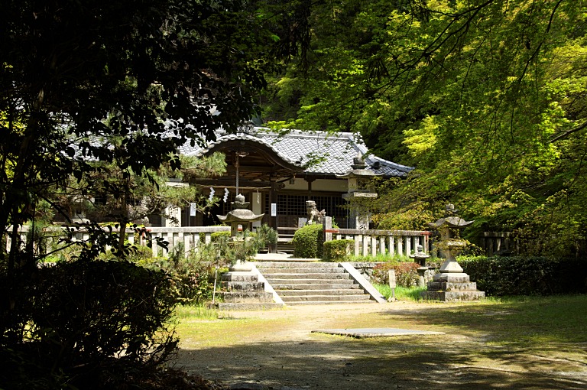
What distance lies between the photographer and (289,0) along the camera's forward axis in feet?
20.6

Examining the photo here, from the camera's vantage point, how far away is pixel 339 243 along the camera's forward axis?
19.1m

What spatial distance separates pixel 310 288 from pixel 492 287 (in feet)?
18.8

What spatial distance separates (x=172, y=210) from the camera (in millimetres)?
21156

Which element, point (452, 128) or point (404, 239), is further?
point (404, 239)

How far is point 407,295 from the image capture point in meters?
17.0

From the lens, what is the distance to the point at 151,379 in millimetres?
4641

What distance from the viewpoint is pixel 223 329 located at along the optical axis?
10789mm

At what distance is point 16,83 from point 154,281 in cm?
188

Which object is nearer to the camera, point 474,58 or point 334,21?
point 334,21

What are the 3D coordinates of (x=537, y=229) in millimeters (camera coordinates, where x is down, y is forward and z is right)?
(988, 17703, 7091)

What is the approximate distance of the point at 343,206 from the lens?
17.9 m

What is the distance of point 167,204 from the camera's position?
15.0 m

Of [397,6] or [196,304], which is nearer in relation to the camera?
[397,6]

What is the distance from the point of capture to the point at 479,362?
698 cm

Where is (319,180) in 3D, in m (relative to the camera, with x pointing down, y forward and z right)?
(-0.64, 26.31, 1.11)

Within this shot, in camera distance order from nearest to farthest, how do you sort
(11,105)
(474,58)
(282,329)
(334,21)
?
(11,105), (334,21), (474,58), (282,329)

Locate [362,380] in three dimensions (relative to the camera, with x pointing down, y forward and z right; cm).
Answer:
(180, 591, 67)

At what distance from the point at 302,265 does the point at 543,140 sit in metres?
9.77

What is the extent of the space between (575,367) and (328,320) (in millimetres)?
5903

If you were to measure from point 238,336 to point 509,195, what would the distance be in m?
7.82

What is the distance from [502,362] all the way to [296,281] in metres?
10.4

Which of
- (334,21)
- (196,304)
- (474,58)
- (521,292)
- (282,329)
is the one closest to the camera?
(334,21)
